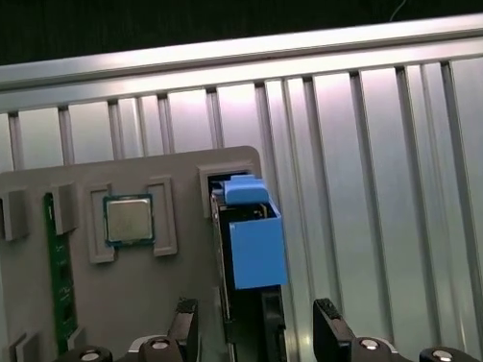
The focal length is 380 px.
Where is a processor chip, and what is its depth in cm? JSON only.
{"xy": [129, 219], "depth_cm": 28.1}
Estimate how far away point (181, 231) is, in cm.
29.4
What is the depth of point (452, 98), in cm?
31.6
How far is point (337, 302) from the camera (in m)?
0.307
